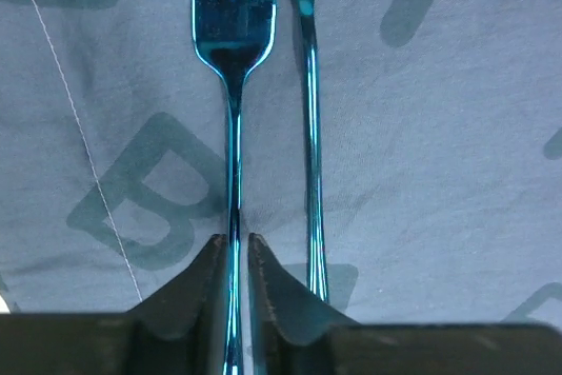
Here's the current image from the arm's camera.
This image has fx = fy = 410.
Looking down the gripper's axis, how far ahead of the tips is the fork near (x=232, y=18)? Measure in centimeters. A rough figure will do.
Roughly 3 centimeters
